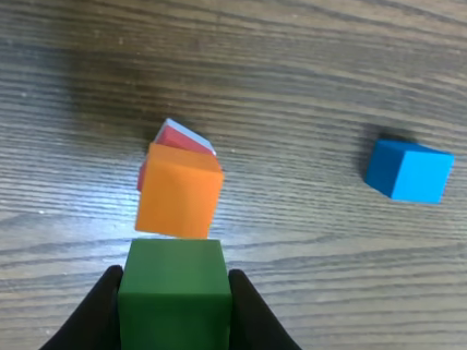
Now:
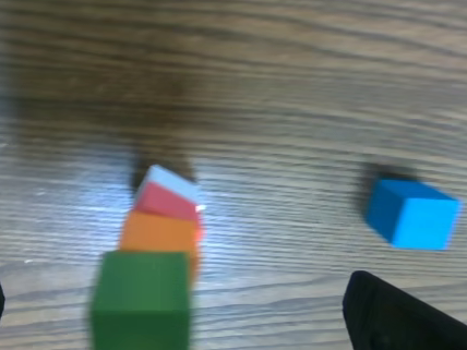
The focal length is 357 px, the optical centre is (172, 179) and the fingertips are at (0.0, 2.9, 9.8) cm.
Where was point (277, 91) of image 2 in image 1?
[286, 50]
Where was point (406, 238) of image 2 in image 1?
[404, 189]
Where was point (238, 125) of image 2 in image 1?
[249, 82]
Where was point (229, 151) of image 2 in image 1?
[239, 107]
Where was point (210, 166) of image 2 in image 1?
[220, 121]
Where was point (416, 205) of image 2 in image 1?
[415, 159]
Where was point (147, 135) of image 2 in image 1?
[163, 89]
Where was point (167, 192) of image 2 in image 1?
[182, 136]
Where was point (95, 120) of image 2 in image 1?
[115, 72]
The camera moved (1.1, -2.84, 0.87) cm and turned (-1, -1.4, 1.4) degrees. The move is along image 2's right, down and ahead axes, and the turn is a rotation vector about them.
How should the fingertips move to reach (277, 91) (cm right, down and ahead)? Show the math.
In image 1: (286, 50)
Lens distortion: small
Corrected for the turn = (286, 50) rotated by (1, 1.4, -1.4) degrees = (293, 39)
Shift in y = 39 − 91 = -52 px
Pixels from centre = 39 − 179 = -140 px
Depth = (focal length × move down − pixels from centre × move ahead) / shift = (357 × (-2.84) − (-140) × 0.87) / (-52) = (-1013.88 − (-121.8)) / (-52) = -892.08 / (-52) = 17.2 cm
Right of the camera = (x − centre x) × depth / focal length = (277 − 172) × 17.2 / 357 = 5.1 cm
Down from the camera = (y − centre y) × depth / focal length = (91 − 179) × 17.2 / 357 = -4.2 cm
Offset = (right, down, depth) − fingertips = (5.1, -4.2, 17.2) − (0.0, 2.9, 9.8) = (5.1, -7.1, 7.4) cm
Would closing now pinch that exact spot? no
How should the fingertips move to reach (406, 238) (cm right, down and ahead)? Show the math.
In image 1: (404, 189)
Lens distortion: small
Corrected for the turn = (404, 189) rotated by (1, 1.4, -1.4) degrees = (417, 177)
Shift in y = 177 − 238 = -61 px
Pixels from centre = 177 − 179 = -2 px
Depth = (focal length × move down − pixels from centre × move ahead) / shift = (357 × (-2.84) − (-2) × 0.87) / (-61) = (-1013.88 − (-1.74)) / (-61) = -1012.14 / (-61) = 16.6 cm
Right of the camera = (x − centre x) × depth / focal length = (406 − 172) × 16.6 / 357 = 10.9 cm
Down from the camera = (y − centre y) × depth / focal length = (238 − 179) × 16.6 / 357 = 2.7 cm
Offset = (right, down, depth) − fingertips = (10.9, 2.7, 16.6) − (0.0, 2.9, 9.8) = (10.9, -0.2, 6.8) cm
Would closing now pinch that exact spot? no
